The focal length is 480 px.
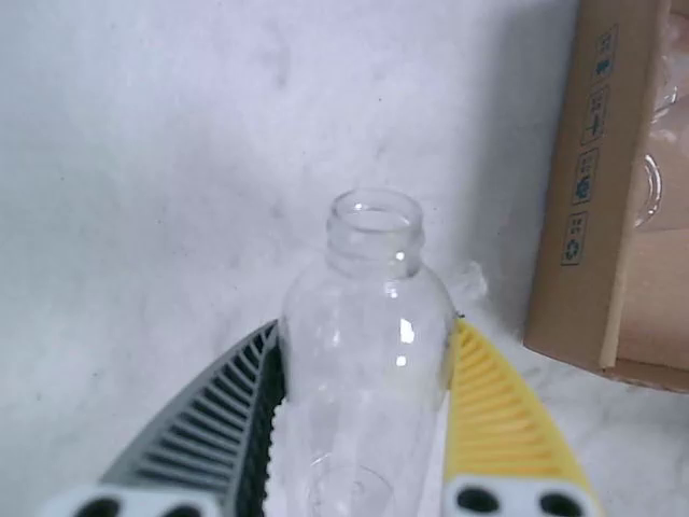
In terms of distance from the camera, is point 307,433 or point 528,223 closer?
point 307,433

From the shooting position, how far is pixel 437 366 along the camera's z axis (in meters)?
0.116

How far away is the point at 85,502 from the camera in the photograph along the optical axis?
72 mm

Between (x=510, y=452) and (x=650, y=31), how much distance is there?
133 mm

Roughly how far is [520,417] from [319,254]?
11.0 cm

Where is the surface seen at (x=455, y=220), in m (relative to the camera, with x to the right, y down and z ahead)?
(0.044, -0.016, 0.194)

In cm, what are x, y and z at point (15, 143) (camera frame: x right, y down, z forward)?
(-12.6, -4.5, 18.6)

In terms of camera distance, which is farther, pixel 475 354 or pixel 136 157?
pixel 136 157

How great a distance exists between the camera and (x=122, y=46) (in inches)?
7.54

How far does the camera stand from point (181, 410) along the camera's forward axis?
0.309ft

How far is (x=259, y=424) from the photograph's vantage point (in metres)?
0.099

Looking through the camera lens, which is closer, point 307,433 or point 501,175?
point 307,433

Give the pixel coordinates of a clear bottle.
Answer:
(366, 322)

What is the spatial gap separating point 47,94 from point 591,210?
0.667ft

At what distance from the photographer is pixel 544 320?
179 millimetres

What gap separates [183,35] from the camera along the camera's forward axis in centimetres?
19.3

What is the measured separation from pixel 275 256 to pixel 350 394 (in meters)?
0.086

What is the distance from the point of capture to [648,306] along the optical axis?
0.195 meters
